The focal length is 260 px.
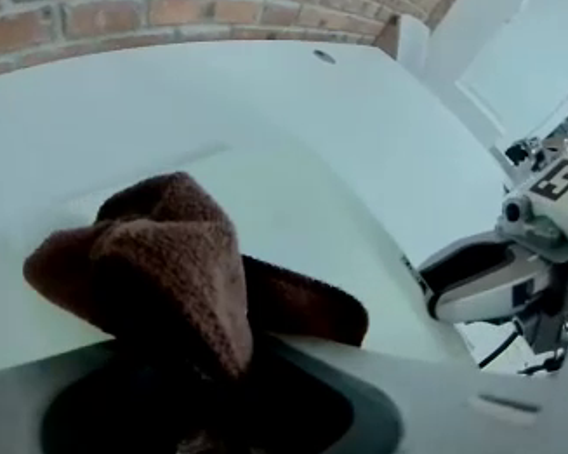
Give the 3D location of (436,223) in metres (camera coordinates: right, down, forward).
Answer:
(0.238, -0.002, 0.402)

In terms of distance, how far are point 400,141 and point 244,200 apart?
41.8 cm

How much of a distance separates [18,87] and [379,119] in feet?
1.901

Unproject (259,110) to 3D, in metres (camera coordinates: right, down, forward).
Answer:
(-0.028, -0.157, 0.335)

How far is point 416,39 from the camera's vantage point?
0.949 meters

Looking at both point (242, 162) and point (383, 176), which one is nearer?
point (242, 162)

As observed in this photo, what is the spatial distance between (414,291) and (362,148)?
256 millimetres

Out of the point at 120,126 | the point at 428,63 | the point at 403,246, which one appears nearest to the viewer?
the point at 120,126

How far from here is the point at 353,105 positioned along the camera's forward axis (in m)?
0.470

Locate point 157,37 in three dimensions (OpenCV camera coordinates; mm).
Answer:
(-181, -292, 308)

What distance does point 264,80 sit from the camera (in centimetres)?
38.0

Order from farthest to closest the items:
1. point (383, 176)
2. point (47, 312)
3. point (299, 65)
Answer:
point (299, 65) → point (383, 176) → point (47, 312)

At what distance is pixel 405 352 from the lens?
180 mm

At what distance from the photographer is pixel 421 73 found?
1.149 m

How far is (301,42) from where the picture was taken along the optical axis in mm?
543

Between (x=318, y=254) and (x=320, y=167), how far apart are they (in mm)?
85

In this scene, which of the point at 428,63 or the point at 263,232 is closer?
the point at 263,232

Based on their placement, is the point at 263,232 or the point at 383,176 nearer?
the point at 263,232

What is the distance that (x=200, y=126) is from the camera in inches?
10.72

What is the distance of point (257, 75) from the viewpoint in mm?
379

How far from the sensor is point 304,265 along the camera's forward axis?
17.2 cm

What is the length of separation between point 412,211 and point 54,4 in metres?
0.543

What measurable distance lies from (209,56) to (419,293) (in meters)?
0.415
